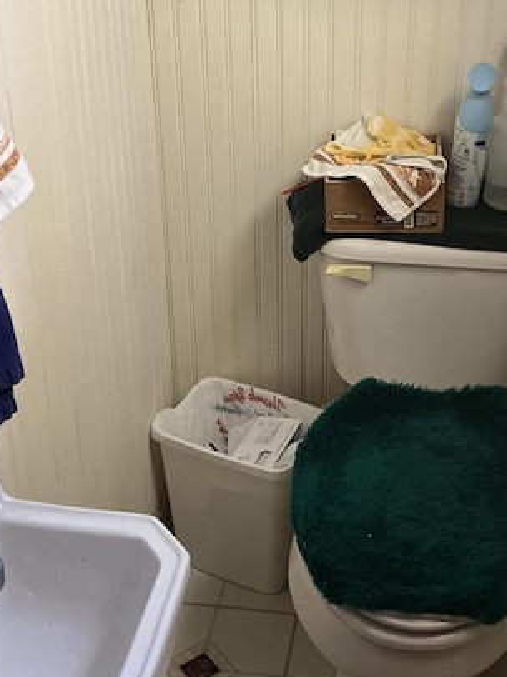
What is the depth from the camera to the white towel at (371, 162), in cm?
165.8
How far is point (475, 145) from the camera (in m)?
1.717
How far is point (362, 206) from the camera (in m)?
1.683
